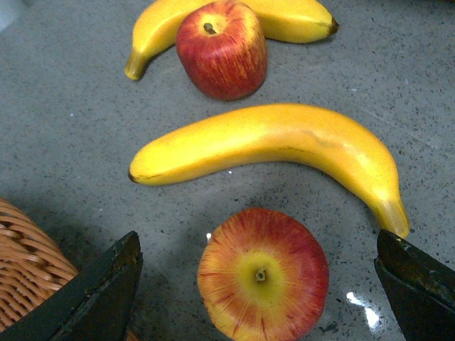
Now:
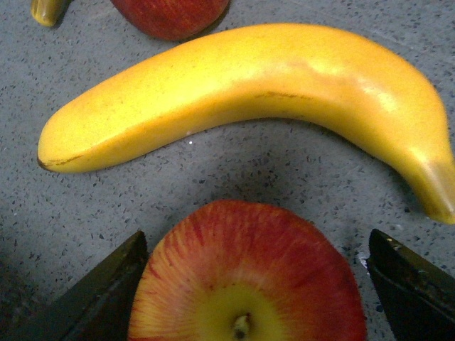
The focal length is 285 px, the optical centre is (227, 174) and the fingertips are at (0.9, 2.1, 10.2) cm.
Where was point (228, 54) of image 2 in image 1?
[264, 121]
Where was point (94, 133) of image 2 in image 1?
[173, 161]
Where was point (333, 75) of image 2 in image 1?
[328, 141]
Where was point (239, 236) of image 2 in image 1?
[263, 226]
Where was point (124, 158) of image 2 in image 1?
[186, 178]
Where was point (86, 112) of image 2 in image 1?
[169, 147]
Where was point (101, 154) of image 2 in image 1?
[174, 175]
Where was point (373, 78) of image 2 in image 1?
[353, 145]
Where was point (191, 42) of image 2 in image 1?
[242, 111]
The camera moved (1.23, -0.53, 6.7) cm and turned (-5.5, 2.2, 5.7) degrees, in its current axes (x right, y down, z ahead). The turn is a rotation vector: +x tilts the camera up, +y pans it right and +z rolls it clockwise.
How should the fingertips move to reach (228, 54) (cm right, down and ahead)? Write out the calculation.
In image 1: (264, 121)
Lens distortion: small
With the camera's turn undone = (264, 121) rotated by (5.5, -2.2, -5.7) degrees = (247, 89)
Disparity in y = 89 - 54 = 35 px
Pixels from centre = 89 - 174 = -85 px
Depth = (focal length × move down - pixels from centre × move ahead) / disparity = (285 × (-0.53) - (-85) × 6.7) / 35 = (-151.05 - (-569.5)) / 35 = 418.45 / 35 = 12.0 cm
Right of the camera = (x - centre x) × depth / focal length = (228 - 227) × 12.0 / 285 = 0.0 cm
Down from the camera = (y - centre y) × depth / focal length = (54 - 174) × 12.0 / 285 = -5.1 cm
From the fingertips = (right, down, depth) - fingertips = (0.0, -5.1, 12.0) - (0.9, 2.1, 10.2) = (-0.9, -7.2, 1.8) cm
Between the fingers? no
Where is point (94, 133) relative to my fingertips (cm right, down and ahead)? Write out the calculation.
In image 1: (173, 161)
Lens distortion: small
With the camera's turn undone = (173, 161) rotated by (5.5, -2.2, -5.7) degrees = (159, 139)
Disparity in x = 159 - 94 = 65 px
Pixels from centre = 159 - 227 = -68 px
Depth = (focal length × move right - pixels from centre × move ahead) / disparity = (285 × 1.23 - (-68) × 6.7) / 65 = (350.55 - (-455.6)) / 65 = 806.15 / 65 = 12.4 cm
Right of the camera = (x - centre x) × depth / focal length = (94 - 227) × 12.4 / 285 = -5.8 cm
Down from the camera = (y - centre y) × depth / focal length = (133 - 174) × 12.4 / 285 = -1.8 cm
From the fingertips = (right, down, depth) - fingertips = (-5.8, -1.8, 12.4) - (0.9, 2.1, 10.2) = (-6.7, -3.9, 2.2) cm
Between the fingers? no
